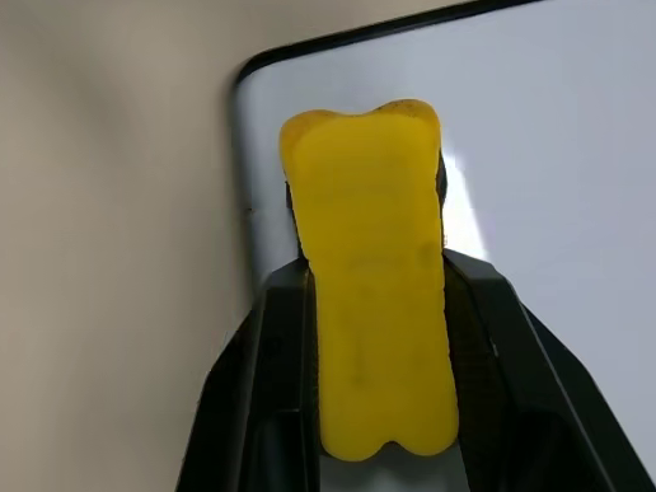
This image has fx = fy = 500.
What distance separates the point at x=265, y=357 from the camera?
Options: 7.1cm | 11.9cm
7.1cm
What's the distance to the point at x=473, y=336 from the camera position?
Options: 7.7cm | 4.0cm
7.7cm
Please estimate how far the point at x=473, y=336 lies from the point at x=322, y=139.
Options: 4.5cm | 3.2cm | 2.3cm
4.5cm
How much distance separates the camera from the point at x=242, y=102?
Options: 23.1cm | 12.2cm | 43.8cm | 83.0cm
12.2cm
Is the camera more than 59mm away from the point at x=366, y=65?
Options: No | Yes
Yes
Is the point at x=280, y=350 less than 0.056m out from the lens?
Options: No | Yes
No
